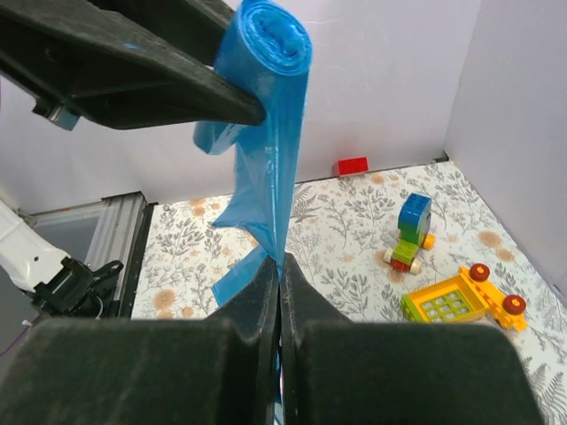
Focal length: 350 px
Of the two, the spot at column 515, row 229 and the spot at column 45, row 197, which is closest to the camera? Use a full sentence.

Of the spot at column 515, row 229 and the spot at column 45, row 197, the shallower in depth is the spot at column 515, row 229.

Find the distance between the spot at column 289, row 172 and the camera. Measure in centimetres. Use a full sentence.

The spot at column 289, row 172 appears at a camera distance of 13 cm.

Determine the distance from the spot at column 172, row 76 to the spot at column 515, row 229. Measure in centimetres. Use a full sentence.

The Euclidean distance from the spot at column 172, row 76 to the spot at column 515, row 229 measures 70 cm.

